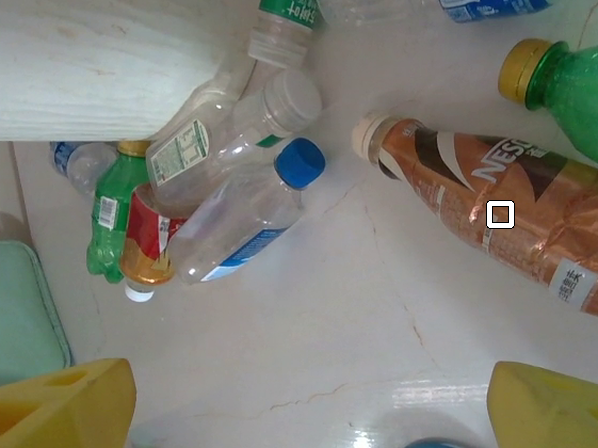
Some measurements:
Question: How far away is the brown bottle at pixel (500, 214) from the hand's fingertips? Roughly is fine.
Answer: 13 centimetres

